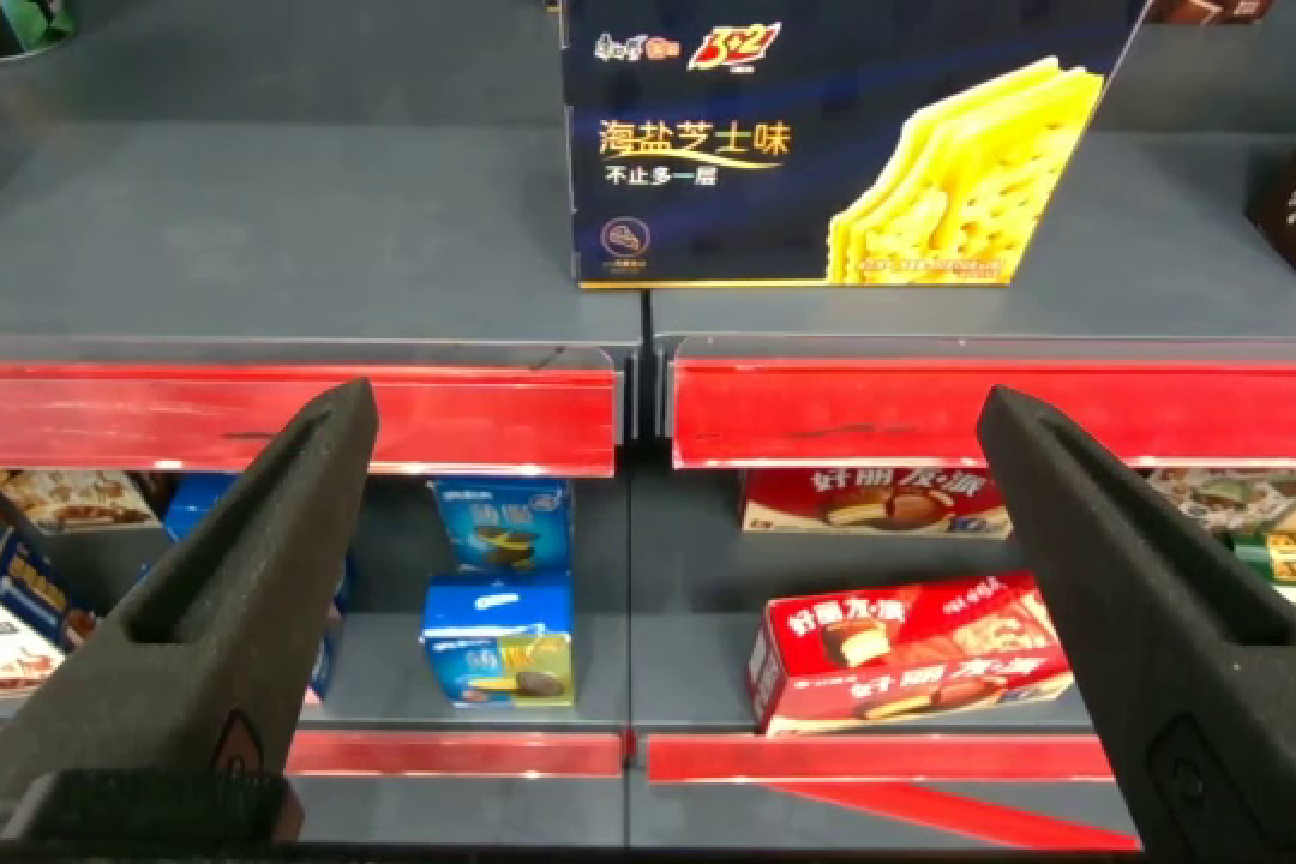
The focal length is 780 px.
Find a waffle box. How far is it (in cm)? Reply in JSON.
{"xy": [819, 142], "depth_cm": 23.5}
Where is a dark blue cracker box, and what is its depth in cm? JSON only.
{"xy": [495, 637], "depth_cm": 50.7}
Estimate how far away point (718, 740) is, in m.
0.590
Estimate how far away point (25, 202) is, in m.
0.323
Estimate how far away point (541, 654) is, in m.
0.527
